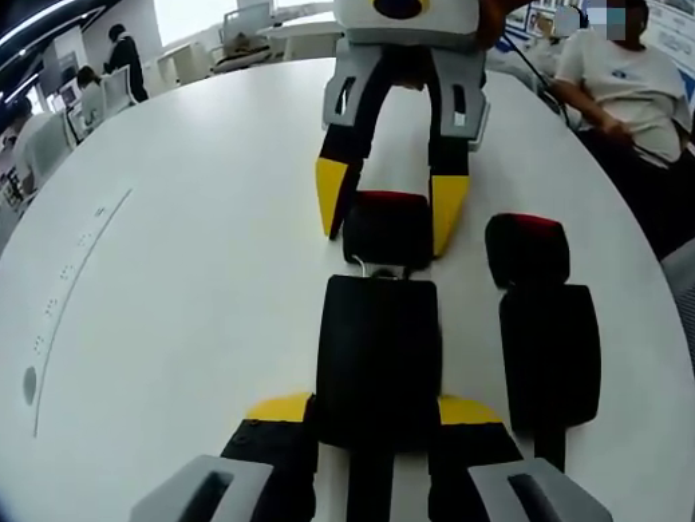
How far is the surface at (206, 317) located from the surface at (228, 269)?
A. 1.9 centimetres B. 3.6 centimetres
B. 3.6 centimetres
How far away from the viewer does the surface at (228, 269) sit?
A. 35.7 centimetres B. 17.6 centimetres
B. 17.6 centimetres
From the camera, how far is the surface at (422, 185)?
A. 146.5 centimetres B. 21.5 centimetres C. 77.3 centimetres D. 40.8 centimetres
B. 21.5 centimetres
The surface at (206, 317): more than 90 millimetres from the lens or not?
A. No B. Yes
B. Yes
